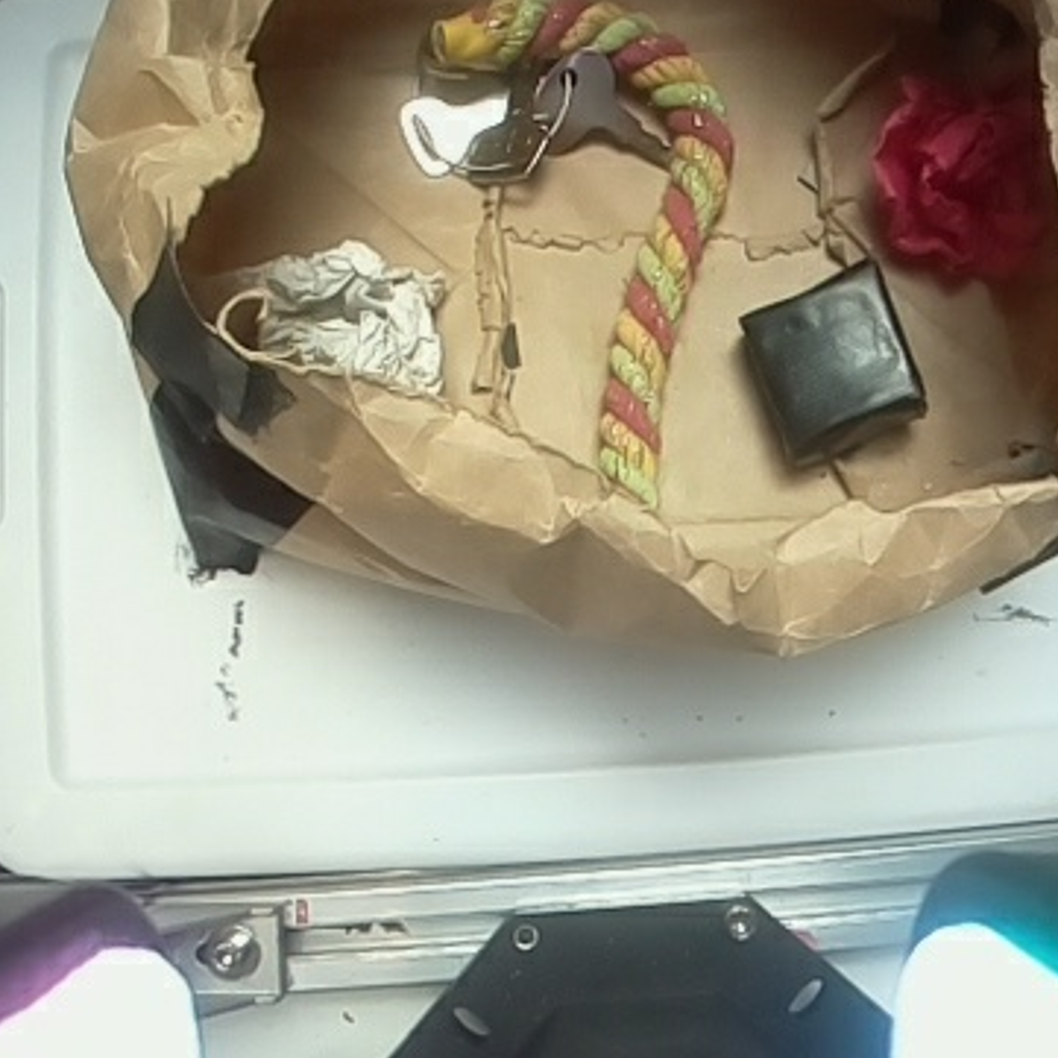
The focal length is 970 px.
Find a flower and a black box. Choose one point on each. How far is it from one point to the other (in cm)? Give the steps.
Flower: at (965, 174), depth ≈ 25.1 cm
Black box: at (833, 359), depth ≈ 26.3 cm
Offset across the image ≈ 5.8 cm
Depth offset = 26.3 - 25.1 = 1.2 cm
Straight-line distance = sqrt(offset across the image^2 + depth offset^2) = sqrt(5.8^2 + 1.2^2) = 5.9 cm
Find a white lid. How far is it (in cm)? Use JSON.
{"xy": [593, 722], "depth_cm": 28.2}
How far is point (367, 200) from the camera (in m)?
0.296
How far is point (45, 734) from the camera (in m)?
0.285
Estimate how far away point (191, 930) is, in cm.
28.1
